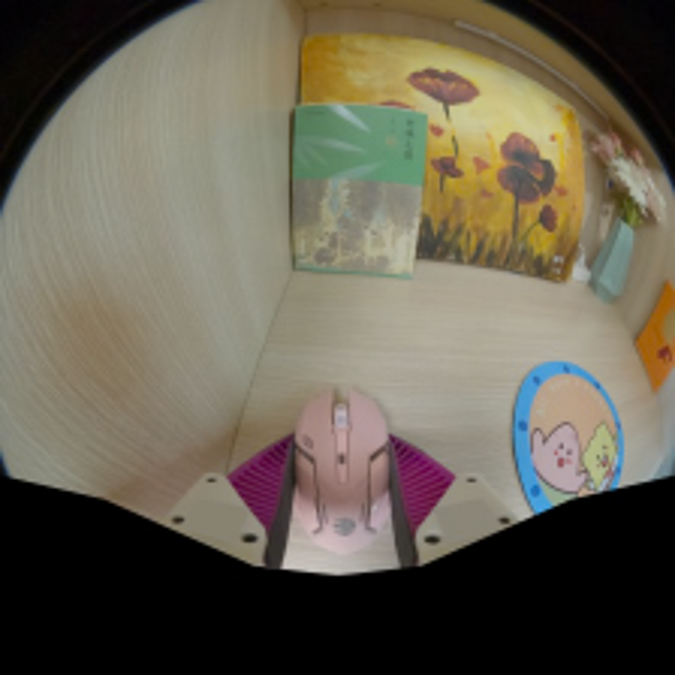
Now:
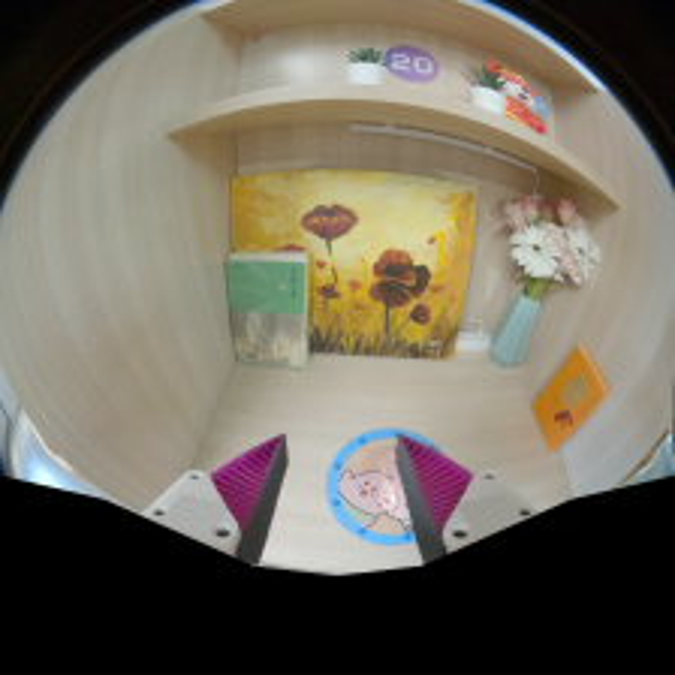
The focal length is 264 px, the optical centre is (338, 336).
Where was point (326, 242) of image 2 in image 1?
[444, 106]
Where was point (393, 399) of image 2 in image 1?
[541, 322]
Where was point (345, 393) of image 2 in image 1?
[485, 311]
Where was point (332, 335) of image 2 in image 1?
[448, 232]
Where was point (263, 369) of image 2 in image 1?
[344, 278]
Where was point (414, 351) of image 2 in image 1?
[538, 266]
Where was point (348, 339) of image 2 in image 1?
[468, 238]
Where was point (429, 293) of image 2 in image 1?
[555, 195]
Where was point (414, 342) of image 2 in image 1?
[540, 253]
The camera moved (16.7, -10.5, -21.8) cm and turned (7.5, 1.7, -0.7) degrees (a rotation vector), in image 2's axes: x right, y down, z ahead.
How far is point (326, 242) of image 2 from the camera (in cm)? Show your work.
Match in image 1: (444, 106)
Lens distortion: too large to triangulate
Depth: about 49.4 cm
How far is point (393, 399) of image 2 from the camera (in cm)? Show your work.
Match in image 1: (541, 322)
Lens distortion: too large to triangulate
Depth: about 51.5 cm
